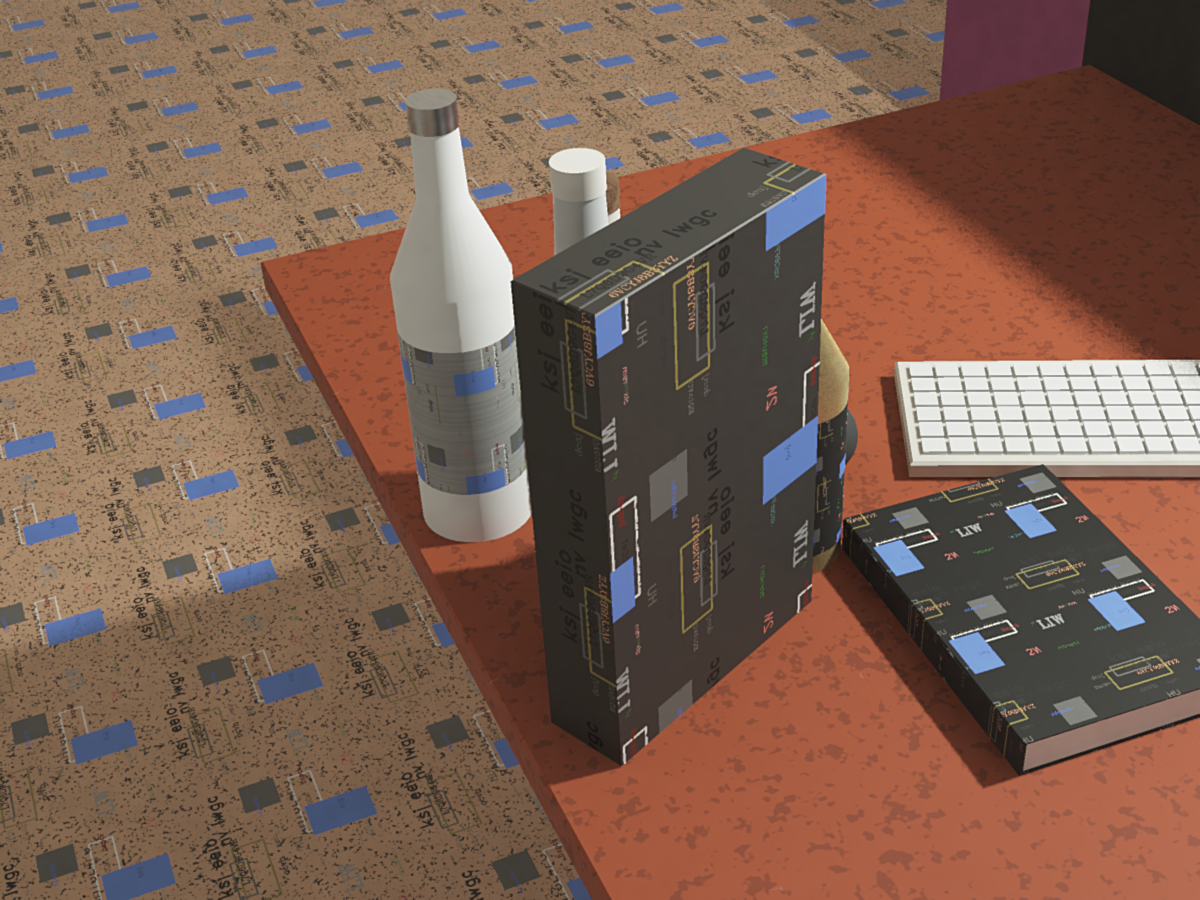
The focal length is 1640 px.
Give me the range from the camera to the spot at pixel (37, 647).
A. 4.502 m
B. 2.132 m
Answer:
B
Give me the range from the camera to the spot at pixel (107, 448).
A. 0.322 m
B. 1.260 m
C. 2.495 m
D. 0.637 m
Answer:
C
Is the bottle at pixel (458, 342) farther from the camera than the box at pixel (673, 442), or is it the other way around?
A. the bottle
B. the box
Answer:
A
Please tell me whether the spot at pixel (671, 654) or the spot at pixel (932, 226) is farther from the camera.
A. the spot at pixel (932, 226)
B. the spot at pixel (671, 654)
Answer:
A
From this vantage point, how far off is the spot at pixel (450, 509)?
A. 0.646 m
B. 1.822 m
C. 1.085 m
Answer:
C
